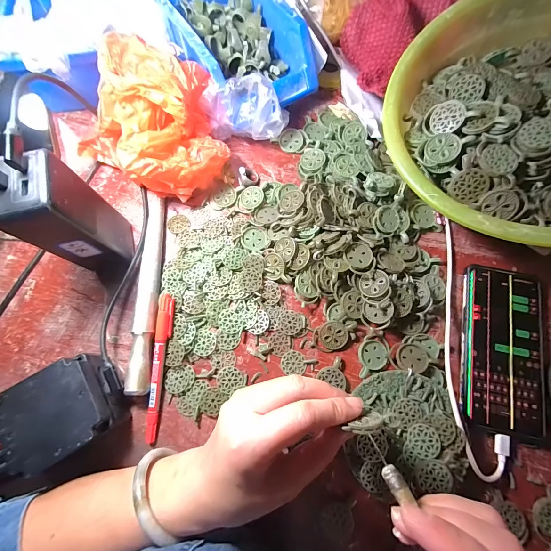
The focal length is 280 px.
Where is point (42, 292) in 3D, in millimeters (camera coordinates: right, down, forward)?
(-262, 19, 317)

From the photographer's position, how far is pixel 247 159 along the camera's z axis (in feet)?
1.18

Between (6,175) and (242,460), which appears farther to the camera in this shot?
(6,175)

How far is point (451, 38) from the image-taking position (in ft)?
0.99

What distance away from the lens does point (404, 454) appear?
0.24m

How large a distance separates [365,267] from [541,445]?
0.771 feet

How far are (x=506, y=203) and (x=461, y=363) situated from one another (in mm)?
158

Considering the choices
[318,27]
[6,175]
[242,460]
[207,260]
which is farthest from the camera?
[318,27]

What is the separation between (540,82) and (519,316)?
23.5 cm

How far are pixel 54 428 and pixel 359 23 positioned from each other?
1.701ft

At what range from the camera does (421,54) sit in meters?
0.29

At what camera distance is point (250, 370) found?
29.0 cm

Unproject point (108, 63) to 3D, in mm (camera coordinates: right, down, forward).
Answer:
(-169, -214, 286)

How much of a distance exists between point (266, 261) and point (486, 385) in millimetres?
250

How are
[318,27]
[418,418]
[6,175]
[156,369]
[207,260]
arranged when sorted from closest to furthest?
[6,175], [418,418], [156,369], [207,260], [318,27]

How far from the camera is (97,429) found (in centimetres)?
23.9

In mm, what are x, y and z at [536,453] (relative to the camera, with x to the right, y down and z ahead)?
(249, 170, 270)

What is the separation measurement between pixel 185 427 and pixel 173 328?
0.10 m

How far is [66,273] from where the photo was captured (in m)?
0.32

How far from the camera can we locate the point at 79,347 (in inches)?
11.78

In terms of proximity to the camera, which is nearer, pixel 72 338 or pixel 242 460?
pixel 242 460

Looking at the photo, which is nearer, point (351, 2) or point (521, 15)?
point (521, 15)

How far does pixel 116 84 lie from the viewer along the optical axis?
0.918 ft
